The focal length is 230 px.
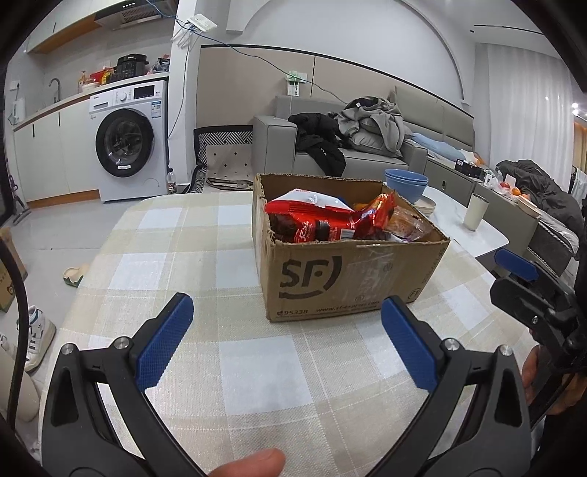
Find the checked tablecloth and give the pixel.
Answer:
(206, 264)

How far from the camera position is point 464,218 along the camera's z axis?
2.522ft

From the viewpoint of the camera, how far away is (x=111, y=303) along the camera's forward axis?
20.6 cm

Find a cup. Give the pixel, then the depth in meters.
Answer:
(477, 212), 0.637 meters

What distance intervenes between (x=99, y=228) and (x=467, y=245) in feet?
6.152

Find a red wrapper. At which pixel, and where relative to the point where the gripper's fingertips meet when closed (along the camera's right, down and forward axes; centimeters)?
[377,216], offset (8.4, -4.7, 6.7)

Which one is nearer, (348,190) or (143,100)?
(348,190)

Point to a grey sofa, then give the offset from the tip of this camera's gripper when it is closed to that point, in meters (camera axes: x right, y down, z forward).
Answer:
(366,155), offset (0.611, -0.612, 1.475)

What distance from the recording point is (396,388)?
0.507 ft

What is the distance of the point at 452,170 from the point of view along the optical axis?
111.6 centimetres

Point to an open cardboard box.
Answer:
(344, 275)

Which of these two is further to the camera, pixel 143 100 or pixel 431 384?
pixel 143 100

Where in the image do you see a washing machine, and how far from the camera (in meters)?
(128, 146), 1.253 meters

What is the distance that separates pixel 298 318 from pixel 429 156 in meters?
2.117

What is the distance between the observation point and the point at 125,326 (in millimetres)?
188

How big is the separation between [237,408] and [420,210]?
0.748 m

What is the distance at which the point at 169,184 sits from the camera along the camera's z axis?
141.5cm

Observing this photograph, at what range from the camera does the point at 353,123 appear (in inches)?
64.95

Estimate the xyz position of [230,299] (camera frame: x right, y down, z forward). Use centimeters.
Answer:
(-6.7, 8.1, 25.0)

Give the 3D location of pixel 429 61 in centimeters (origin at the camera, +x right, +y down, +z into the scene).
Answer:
(183.3, -215.9, 184.5)

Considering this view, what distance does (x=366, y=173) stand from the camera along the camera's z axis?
1.534 meters

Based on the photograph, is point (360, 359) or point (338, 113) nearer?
point (360, 359)

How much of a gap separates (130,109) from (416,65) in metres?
2.983
